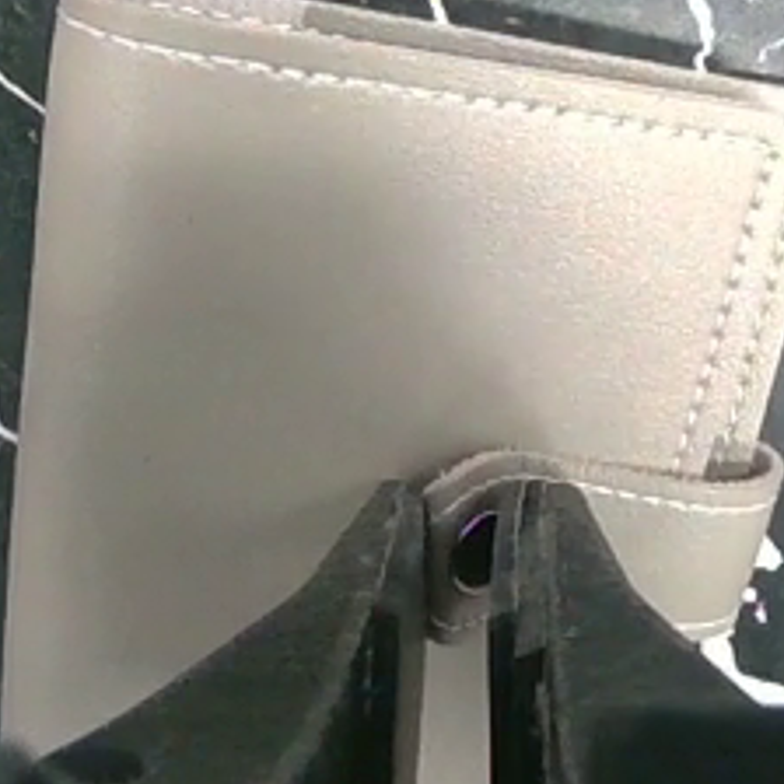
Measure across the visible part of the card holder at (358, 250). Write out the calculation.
Physical size: about 8.2 cm
Edges: (25, 389), (764, 511)
Size in the image = sqrt((764 - 25)^2 + (511 - 389)^2) = 749 px
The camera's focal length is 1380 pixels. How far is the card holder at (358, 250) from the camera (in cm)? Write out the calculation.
Distance from the camera = focal length * physical size / size in the image = 1380 * 8.2 / 749 = 15.1 cm
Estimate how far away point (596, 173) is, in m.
0.139
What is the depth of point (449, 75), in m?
0.132
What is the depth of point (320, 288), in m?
0.140
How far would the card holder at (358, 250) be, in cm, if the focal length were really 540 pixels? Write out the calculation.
Distance from the camera = focal length * physical size / size in the image = 540 * 8.2 / 749 = 5.9 cm
